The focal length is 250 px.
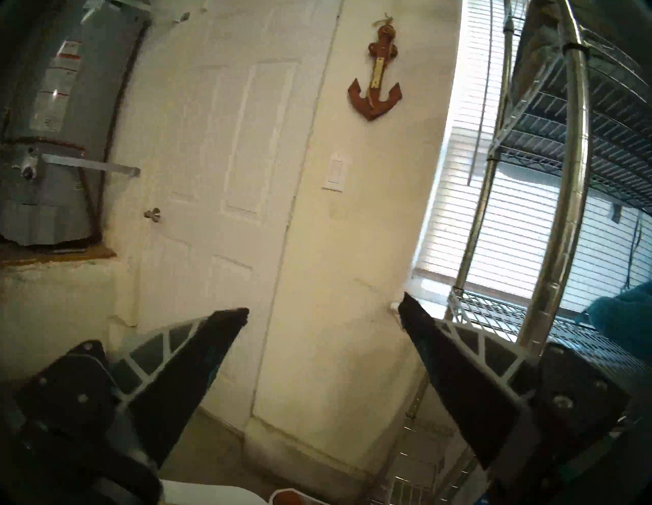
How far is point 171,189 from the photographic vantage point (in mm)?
1082

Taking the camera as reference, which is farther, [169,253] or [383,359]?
[169,253]

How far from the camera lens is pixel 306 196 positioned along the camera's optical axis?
2.629 ft

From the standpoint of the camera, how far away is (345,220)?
0.756 m

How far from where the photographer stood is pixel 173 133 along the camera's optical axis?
1064 mm

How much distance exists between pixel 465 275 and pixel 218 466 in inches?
45.34

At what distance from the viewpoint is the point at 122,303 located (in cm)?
122.0

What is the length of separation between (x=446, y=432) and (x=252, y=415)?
74.5 cm

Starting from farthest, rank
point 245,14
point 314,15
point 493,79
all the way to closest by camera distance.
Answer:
point 245,14
point 314,15
point 493,79

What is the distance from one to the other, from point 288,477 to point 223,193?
118.2 centimetres

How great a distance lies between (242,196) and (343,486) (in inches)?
45.87

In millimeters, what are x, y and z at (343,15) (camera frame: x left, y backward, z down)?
(-63, -717, -811)

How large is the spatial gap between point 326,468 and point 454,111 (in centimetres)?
125.9

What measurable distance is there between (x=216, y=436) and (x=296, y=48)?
1.634 metres

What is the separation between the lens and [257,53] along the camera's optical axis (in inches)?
34.96

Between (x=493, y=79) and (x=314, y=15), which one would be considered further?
(x=314, y=15)

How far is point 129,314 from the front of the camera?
1.224 metres

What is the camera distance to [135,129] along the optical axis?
1121 mm

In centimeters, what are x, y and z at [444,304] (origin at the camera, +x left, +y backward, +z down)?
(-35.4, -72.0, 15.5)

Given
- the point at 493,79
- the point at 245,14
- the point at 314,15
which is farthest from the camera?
the point at 245,14

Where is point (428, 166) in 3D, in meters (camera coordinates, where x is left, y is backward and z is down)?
(-0.284, -0.663, -0.237)

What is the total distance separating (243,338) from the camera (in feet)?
3.162
